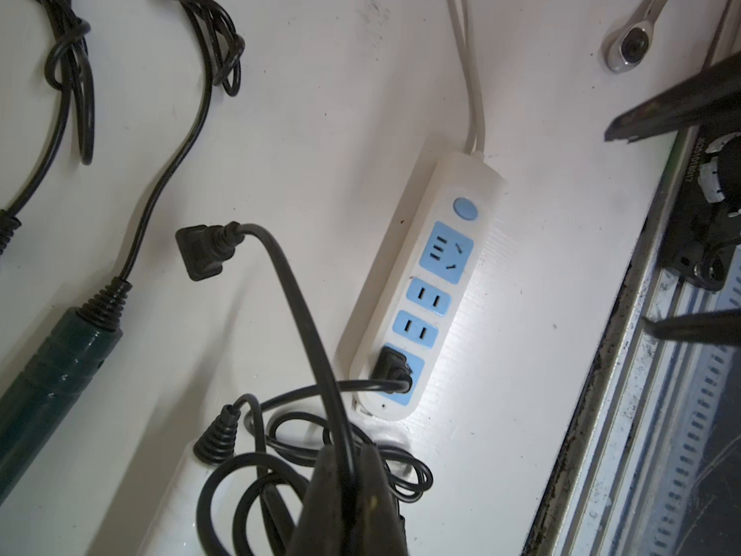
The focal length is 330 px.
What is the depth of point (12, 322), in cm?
21.4
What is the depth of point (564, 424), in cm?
29.9
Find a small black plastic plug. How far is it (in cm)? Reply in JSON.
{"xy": [391, 368], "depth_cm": 22.6}
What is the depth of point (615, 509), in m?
0.306
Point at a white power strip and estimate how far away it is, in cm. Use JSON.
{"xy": [418, 304], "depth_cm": 23.7}
